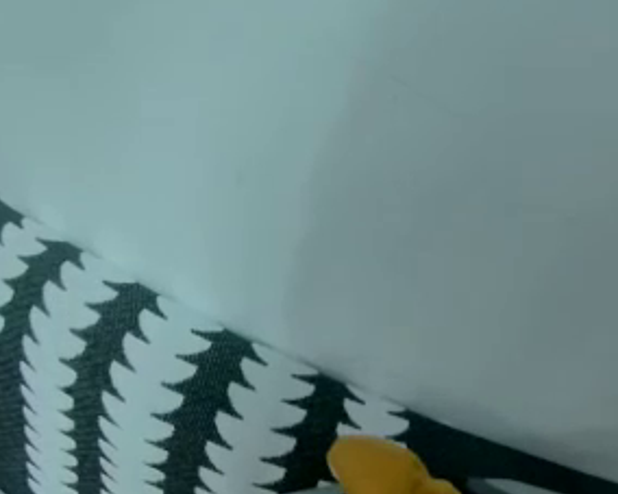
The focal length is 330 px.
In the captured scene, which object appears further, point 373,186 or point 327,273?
point 327,273

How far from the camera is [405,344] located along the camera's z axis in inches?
6.85

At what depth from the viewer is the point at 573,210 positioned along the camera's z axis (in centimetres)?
11.7

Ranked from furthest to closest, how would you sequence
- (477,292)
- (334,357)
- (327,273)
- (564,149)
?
(334,357), (327,273), (477,292), (564,149)

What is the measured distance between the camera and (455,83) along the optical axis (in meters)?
0.118

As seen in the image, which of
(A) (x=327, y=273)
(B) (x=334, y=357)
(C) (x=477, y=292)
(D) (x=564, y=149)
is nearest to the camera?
(D) (x=564, y=149)

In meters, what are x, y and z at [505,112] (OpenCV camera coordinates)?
(0.073, -0.058, 0.115)

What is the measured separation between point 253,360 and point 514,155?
0.576ft

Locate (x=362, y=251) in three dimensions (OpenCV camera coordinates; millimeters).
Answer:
(25, 2, 160)

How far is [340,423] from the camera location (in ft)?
0.587

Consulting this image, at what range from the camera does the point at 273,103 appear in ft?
0.478

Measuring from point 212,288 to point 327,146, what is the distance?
10.6 centimetres

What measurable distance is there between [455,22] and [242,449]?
0.221 m

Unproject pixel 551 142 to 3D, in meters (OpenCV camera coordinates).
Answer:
(0.094, -0.049, 0.111)

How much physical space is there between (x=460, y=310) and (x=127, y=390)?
0.613 ft

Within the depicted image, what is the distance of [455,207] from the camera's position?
0.136 m

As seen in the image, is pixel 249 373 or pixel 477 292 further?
pixel 249 373

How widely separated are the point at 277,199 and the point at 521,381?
0.574 feet

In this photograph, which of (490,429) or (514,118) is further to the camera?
(490,429)

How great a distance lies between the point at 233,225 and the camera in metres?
0.176

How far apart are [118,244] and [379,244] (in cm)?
15.9

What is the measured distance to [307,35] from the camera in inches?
5.13

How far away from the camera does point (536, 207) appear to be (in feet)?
0.403
